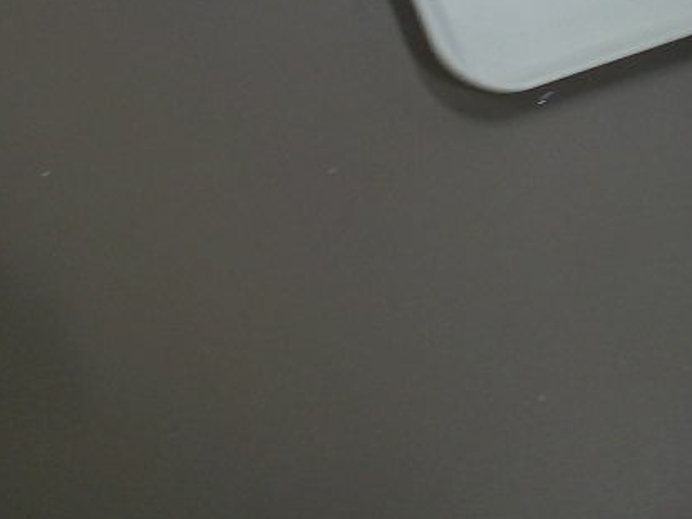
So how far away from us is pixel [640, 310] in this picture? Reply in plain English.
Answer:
About 34.7 cm from the camera.
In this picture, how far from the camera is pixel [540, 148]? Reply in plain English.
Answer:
Around 34.8 cm.
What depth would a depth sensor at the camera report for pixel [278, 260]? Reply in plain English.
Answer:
About 32.6 cm.
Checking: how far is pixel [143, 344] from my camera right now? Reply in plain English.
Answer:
I'd say 31.4 cm.
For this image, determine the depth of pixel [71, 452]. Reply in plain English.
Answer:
The camera is 30.6 cm from pixel [71, 452].
